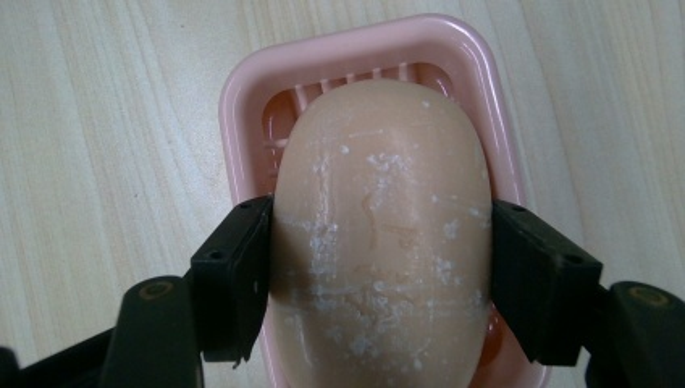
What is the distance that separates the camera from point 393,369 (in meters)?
0.07

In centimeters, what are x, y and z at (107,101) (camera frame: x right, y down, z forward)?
(-9.7, -3.8, 14.4)

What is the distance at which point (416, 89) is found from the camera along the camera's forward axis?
0.267ft

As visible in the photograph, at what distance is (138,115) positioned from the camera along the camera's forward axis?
14.3cm

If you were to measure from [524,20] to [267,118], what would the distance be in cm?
10.5

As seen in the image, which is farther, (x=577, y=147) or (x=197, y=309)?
(x=577, y=147)

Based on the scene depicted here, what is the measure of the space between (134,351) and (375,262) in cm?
4.3

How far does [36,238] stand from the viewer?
0.14 m

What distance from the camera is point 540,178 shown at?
0.435ft

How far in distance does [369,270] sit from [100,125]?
0.14 m

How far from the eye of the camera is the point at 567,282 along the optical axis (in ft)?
0.21

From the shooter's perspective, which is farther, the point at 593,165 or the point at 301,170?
the point at 593,165

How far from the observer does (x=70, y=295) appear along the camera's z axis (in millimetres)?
144

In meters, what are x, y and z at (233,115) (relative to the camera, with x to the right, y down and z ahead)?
(-0.033, -0.024, 0.106)

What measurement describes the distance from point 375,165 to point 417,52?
2.01 inches

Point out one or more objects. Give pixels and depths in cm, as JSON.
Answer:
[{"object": "soap bar", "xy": [380, 235], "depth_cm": 7.2}, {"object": "pink soap dish", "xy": [243, 89], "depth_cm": 10.6}]

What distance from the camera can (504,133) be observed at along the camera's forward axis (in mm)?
102

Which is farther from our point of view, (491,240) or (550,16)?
(550,16)
